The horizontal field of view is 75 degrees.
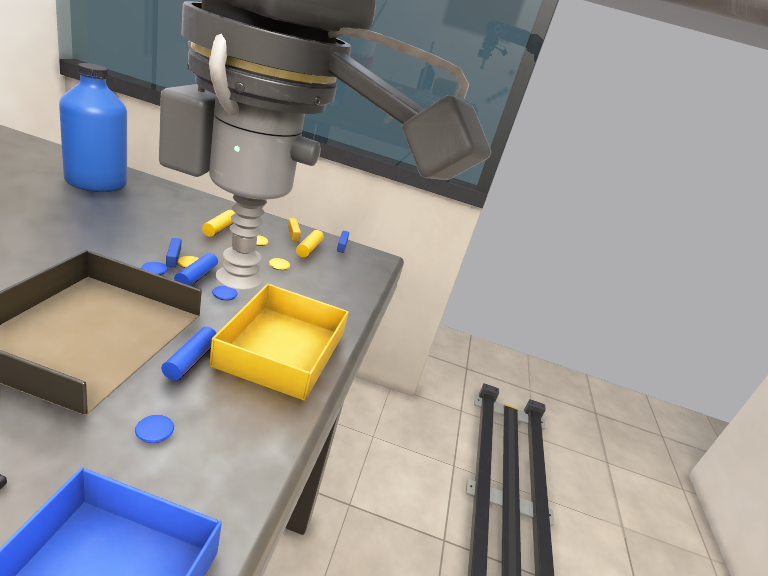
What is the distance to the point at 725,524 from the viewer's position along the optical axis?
172.7 centimetres

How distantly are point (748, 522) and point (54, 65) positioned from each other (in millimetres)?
2766

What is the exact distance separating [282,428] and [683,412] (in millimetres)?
2451

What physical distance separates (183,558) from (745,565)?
187.8 centimetres

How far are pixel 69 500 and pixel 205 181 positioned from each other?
154.0 cm

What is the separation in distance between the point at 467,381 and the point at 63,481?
1872mm

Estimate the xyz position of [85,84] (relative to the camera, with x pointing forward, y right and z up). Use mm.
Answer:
(890, -533, 363)

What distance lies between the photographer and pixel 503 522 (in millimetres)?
1561

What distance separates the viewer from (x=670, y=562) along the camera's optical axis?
1.620m

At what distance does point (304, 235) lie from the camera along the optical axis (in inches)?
40.43

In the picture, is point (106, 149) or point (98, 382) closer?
point (98, 382)

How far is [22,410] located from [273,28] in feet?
1.661

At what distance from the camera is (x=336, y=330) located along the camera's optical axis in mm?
685

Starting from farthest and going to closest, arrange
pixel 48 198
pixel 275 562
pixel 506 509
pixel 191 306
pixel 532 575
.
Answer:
pixel 506 509 → pixel 532 575 → pixel 275 562 → pixel 48 198 → pixel 191 306

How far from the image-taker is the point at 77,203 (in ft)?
2.969

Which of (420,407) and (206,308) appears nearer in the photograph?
(206,308)

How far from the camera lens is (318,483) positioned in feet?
4.211

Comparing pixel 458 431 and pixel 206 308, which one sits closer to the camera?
pixel 206 308

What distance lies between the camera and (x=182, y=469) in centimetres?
49.4

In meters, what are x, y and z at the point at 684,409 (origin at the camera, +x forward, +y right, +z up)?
(2.432, 1.466, -0.593)

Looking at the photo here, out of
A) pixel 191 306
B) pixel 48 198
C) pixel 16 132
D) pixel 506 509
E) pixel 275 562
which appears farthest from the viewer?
pixel 506 509

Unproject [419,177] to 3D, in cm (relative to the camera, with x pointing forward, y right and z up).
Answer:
(159.9, 11.4, 35.5)

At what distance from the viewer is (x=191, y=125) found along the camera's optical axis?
0.729 ft
